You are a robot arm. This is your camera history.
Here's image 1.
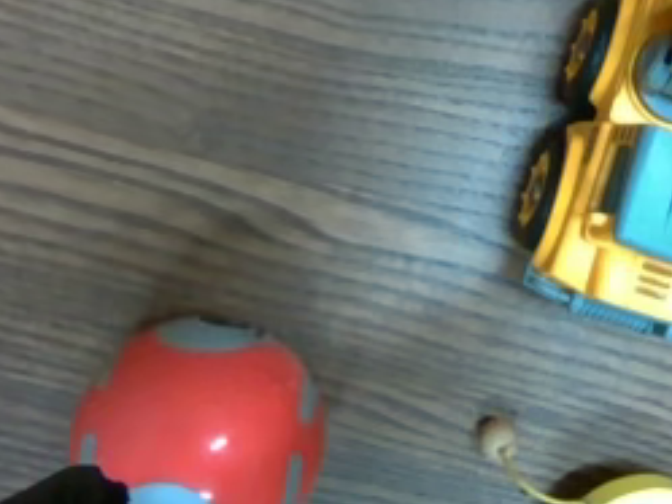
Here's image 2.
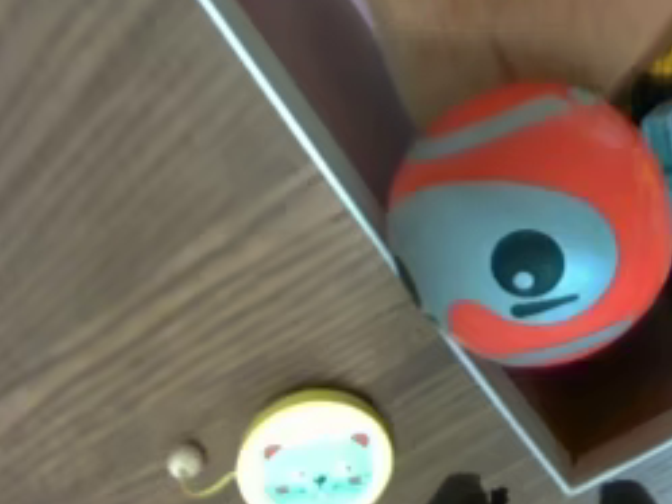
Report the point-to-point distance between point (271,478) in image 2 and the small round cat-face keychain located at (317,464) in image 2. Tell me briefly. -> About 15 millimeters.
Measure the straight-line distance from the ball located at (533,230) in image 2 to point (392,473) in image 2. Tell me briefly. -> Roughly 185 millimeters in a straight line.
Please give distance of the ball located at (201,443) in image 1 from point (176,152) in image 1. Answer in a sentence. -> That's roughly 89 millimeters.
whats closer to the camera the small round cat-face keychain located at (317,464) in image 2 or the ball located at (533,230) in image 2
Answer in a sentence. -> I'd say the ball.
